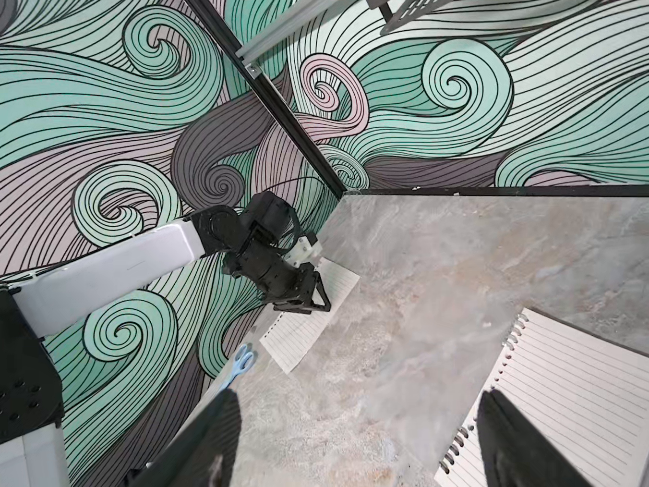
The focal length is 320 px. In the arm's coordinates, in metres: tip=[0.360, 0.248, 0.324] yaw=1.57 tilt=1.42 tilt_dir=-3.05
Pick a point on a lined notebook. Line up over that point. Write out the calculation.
Lined notebook: pixel (590, 390)
Spot straight below the gripper: below the image
Error right in the image ≈ 0.088 m
Error up in the image ≈ 0.125 m
Image right, in the arm's axes = (cos(yaw), sin(yaw)) = (cos(1.57), sin(1.57)) = (0.001, 1.000)
Image up, in the arm's axes = (-sin(yaw), cos(yaw)) = (-1.000, 0.001)
Move = error right × image right + error up × image up = 0.088 × (0.001, 1.000) + 0.125 × (-1.000, 0.001) = (-0.125, 0.088) m
New position = tip + move = (0.360, 0.248) + (-0.125, 0.088) = (0.235, 0.336) m
Length of the move = √((-0.125)² + 0.088²) = 0.153 m
Lined up before moving (within 0.02 m)? 0.153 ≥ 0.02, so no
